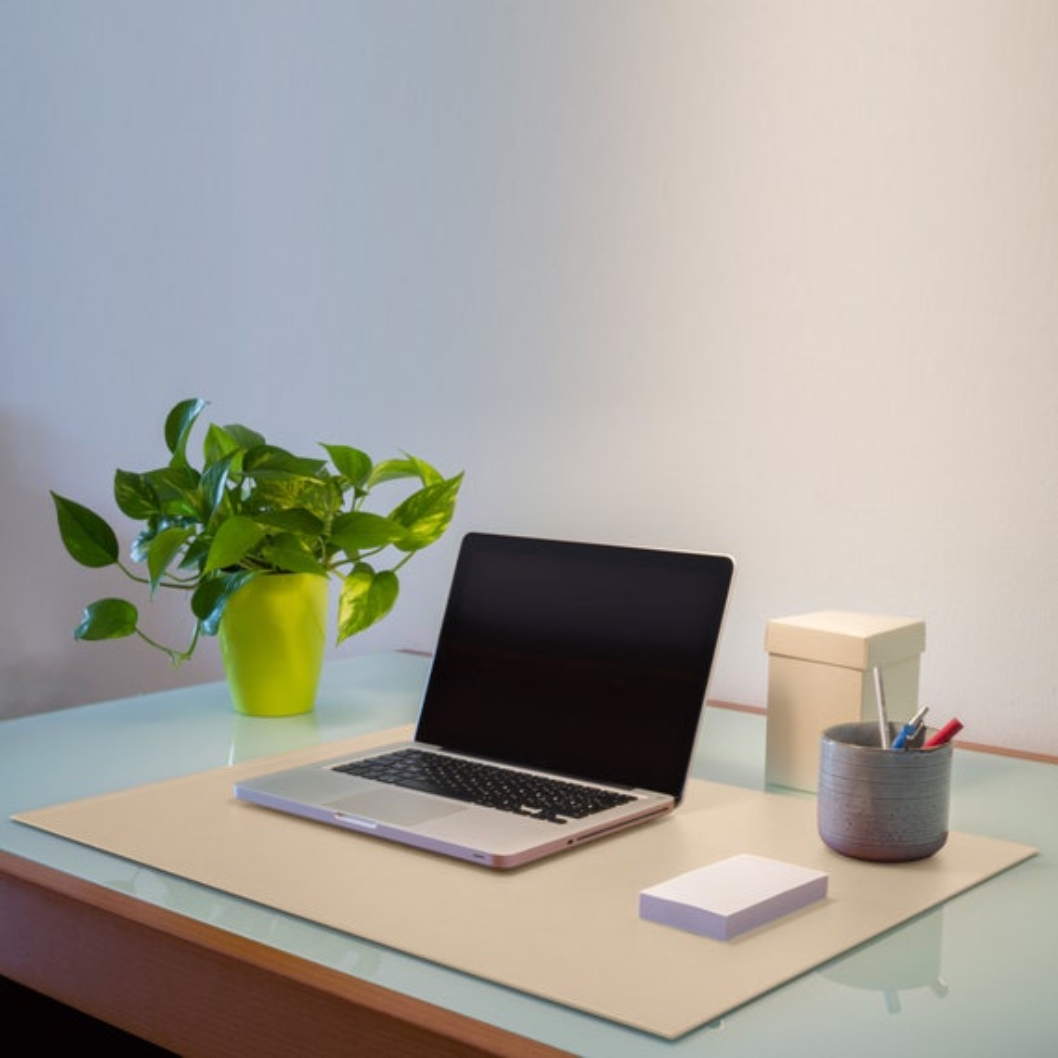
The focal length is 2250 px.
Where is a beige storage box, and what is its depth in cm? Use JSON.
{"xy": [834, 682], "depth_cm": 188.8}
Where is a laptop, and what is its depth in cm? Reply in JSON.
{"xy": [535, 704], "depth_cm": 195.7}
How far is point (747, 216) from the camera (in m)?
2.208
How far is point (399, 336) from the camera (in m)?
2.530
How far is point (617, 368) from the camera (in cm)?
232.9
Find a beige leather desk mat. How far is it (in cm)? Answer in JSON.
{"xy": [535, 901], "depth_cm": 161.2}
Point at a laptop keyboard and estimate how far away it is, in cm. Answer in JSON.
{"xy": [487, 784], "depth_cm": 186.0}
